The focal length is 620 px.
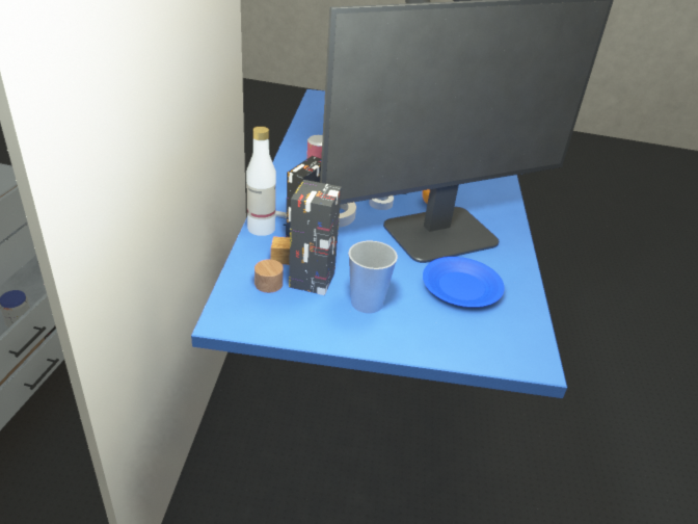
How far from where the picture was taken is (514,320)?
1.161 m

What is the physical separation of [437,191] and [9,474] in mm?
1562

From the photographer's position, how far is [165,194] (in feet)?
4.847

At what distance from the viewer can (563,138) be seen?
1367mm

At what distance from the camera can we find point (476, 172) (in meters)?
1.313

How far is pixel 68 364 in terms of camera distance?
1128mm

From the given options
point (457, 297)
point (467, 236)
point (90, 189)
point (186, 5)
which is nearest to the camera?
point (90, 189)

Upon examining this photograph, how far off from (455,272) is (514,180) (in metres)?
0.481

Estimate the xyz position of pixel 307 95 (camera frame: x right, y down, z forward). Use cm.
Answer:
(-13.3, -54.2, 200.5)

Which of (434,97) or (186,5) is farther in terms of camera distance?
(186,5)

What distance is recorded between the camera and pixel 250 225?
132.0 centimetres

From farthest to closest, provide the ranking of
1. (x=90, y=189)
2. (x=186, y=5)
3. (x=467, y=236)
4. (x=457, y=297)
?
(x=186, y=5) → (x=467, y=236) → (x=457, y=297) → (x=90, y=189)

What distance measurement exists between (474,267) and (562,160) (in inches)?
14.06

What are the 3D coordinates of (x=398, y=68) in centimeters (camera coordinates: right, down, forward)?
(8.7, -34.2, 109.1)

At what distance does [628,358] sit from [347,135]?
1.887m

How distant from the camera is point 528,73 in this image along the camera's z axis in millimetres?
1221

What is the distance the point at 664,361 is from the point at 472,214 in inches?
60.34

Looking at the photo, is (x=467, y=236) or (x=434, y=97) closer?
(x=434, y=97)

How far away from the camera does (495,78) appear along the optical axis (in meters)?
1.194

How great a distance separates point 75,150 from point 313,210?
1.351 feet

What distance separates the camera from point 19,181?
2.967 feet

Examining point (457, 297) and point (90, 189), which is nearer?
point (90, 189)

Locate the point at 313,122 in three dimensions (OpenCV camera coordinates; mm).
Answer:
(-106, -415, 1833)
